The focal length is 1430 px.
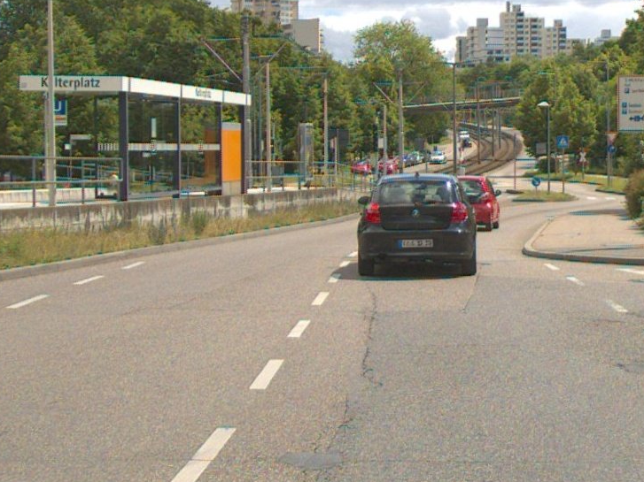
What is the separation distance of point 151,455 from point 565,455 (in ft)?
7.57

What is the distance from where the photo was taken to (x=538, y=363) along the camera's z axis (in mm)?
11525

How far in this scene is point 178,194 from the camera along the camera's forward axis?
3518cm

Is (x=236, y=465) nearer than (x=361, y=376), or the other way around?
(x=236, y=465)

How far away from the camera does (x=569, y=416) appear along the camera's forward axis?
30.1ft

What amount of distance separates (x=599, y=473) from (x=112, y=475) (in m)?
2.51

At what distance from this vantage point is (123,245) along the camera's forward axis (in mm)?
25456

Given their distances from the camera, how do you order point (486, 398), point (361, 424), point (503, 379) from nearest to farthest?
1. point (361, 424)
2. point (486, 398)
3. point (503, 379)

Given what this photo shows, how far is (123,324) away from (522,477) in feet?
25.9

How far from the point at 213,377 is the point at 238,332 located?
10.0ft

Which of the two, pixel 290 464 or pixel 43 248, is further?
pixel 43 248

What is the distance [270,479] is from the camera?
7.35 meters

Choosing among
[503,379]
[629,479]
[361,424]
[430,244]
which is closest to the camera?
[629,479]

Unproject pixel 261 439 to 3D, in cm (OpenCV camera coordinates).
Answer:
(-34, 110, 846)

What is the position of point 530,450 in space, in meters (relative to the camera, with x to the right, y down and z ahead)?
(1.17, 1.13, 8.05)

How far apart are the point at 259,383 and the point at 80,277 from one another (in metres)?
10.2

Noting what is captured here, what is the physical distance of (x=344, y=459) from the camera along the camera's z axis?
7.85 meters

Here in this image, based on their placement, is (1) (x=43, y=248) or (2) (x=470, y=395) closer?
(2) (x=470, y=395)

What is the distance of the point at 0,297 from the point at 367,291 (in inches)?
174

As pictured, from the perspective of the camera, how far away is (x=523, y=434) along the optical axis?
8.53 metres

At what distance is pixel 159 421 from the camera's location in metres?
9.02

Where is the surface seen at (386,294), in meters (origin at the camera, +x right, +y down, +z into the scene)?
(0.80, 0.64, 17.64)

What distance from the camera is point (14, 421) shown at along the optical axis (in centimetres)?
907
